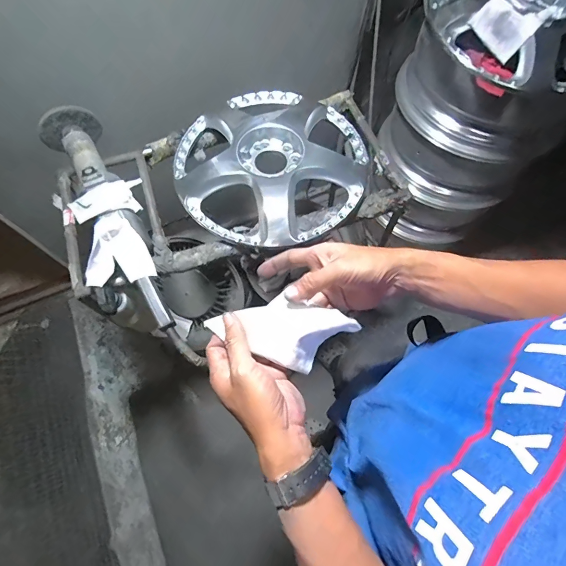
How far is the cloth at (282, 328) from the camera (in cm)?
40.2
